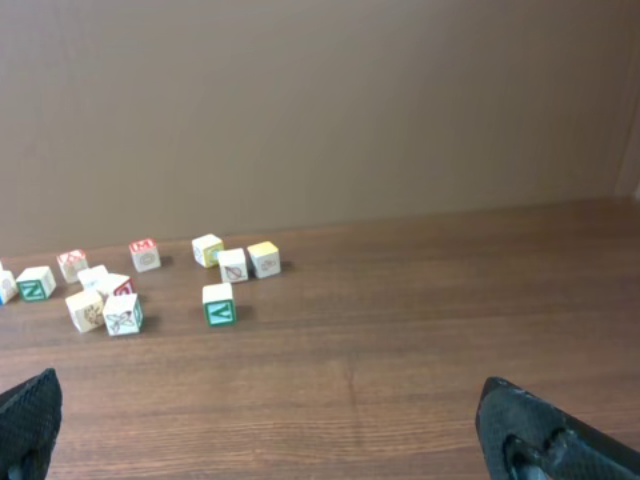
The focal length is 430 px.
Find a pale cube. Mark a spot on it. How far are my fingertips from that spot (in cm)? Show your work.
Where the fingertips would meet: at (268, 397), depth ≈ 9.5 cm
Pale cube: at (123, 314), depth ≈ 43.2 cm
Forward = object depth − fingertip depth = 43.2 − 9.5 = 33.7 cm
Right of the fingertips ≈ -14.6 cm
Down from the fingertips ≈ 4.0 cm
Distance = √(forward² + right² + down²) = √(33.7² + (-14.6)² + 4.0²) = 36.9 cm
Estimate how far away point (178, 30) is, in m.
0.526
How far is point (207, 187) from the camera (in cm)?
61.6
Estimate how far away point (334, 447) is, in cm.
29.9
